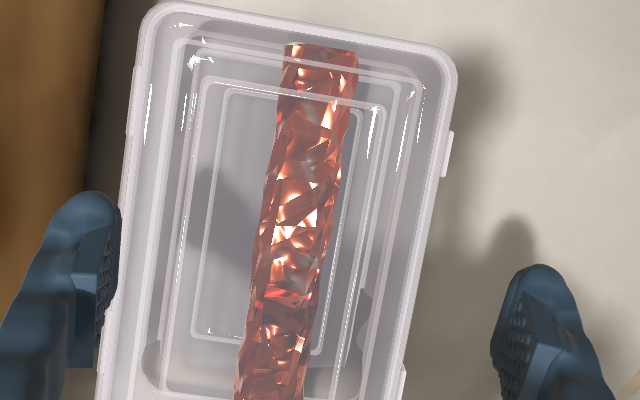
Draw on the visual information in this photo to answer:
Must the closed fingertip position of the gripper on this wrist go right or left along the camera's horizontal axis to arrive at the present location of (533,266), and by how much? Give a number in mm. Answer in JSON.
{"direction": "right", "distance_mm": 61}

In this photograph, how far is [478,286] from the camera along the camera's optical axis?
26.3 cm

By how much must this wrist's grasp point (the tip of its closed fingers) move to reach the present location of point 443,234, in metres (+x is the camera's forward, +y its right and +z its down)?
(0.083, 0.054, -0.008)

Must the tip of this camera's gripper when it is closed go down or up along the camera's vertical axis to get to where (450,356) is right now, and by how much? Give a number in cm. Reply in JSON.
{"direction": "down", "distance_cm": 4.6}

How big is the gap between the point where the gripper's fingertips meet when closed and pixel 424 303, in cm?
10.2

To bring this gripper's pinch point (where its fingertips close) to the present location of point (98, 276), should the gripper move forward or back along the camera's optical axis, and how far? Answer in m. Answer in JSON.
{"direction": "back", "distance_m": 0.041}

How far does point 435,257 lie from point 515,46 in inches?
3.66

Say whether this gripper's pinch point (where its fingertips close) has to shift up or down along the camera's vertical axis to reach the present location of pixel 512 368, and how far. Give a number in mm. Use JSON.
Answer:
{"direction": "down", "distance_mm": 20}

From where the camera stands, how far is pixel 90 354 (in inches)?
5.49

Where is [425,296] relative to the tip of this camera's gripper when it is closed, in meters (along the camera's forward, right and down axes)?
(0.087, 0.047, 0.019)

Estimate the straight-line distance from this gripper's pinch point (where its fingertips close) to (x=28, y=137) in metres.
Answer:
0.099

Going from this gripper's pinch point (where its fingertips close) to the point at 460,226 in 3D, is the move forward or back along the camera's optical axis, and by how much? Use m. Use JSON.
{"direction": "forward", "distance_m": 0.083}

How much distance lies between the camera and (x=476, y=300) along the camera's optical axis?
26.4 cm

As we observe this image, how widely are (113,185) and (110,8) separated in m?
0.070

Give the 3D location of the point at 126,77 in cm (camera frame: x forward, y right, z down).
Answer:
(24.4, -7.8, -4.9)

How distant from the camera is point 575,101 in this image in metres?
0.252

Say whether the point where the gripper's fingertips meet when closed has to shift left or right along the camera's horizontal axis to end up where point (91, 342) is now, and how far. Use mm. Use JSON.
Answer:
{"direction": "left", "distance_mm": 50}

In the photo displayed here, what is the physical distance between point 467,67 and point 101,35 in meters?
0.147

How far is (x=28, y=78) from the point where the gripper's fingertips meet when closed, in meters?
0.104

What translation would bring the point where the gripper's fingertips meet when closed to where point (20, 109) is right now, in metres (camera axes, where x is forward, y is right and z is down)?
(0.005, -0.087, -0.050)
